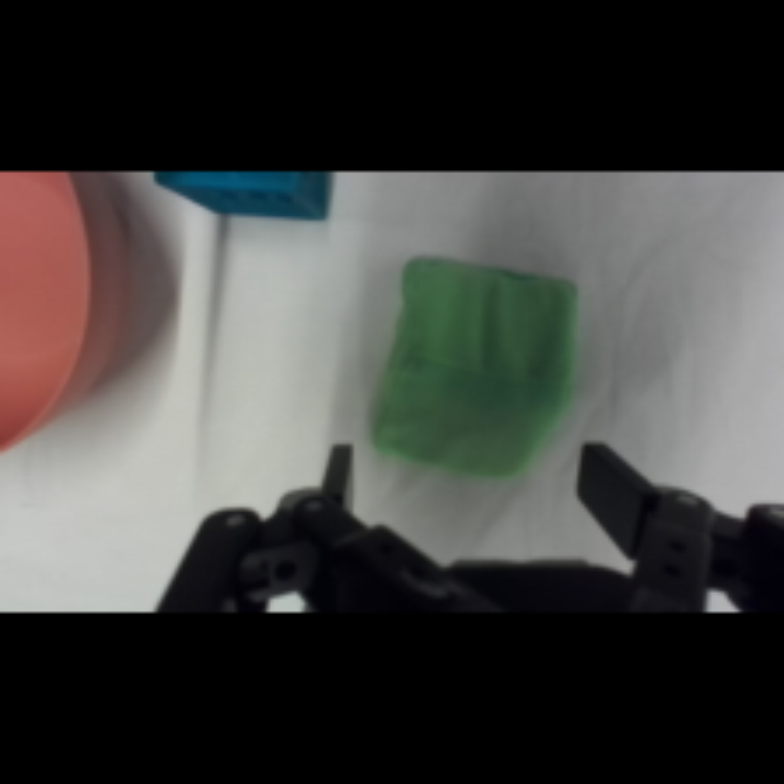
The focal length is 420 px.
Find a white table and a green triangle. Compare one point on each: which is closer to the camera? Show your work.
White table: pixel (701, 299), depth ≈ 20.4 cm
Green triangle: pixel (477, 369), depth ≈ 17.0 cm
Comparison: 17.0 < 20.4
Closer to the camera: green triangle
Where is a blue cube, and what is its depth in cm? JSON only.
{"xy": [246, 194], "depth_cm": 16.7}
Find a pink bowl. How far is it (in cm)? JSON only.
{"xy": [43, 299], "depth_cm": 22.0}
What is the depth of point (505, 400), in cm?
17.1
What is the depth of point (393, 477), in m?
0.228
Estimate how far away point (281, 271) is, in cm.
21.2
